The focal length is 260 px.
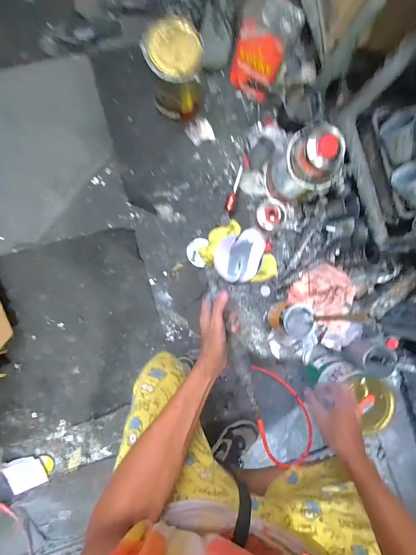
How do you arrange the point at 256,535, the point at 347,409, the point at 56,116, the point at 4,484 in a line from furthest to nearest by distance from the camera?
the point at 4,484 → the point at 56,116 → the point at 347,409 → the point at 256,535

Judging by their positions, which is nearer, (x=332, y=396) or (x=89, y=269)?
(x=332, y=396)

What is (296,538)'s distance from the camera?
42.7 centimetres

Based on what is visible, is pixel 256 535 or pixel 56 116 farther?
pixel 56 116

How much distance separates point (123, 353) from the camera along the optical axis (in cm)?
89.3

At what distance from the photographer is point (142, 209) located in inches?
35.41

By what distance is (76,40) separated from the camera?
875 mm

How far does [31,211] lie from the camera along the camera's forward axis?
87.5 cm

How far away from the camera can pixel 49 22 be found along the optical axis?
891 mm

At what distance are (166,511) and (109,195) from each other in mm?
859

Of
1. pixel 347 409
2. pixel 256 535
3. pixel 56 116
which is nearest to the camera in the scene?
pixel 256 535

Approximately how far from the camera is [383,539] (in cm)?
36.8

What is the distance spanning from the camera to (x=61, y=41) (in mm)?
869

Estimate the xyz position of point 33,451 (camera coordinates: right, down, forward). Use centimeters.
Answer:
(-58.2, 57.9, 86.6)

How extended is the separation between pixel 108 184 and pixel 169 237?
0.909 feet

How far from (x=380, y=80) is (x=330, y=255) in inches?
18.82

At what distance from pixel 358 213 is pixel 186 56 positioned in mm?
706

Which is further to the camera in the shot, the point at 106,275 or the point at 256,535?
the point at 106,275

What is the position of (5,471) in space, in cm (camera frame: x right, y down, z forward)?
(-66.4, 63.6, 85.1)

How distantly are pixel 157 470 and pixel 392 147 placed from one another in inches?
36.02

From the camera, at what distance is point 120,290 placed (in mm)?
892

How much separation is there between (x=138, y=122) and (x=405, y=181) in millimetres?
846

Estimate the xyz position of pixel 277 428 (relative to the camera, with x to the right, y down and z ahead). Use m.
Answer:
(0.249, 0.541, 0.929)
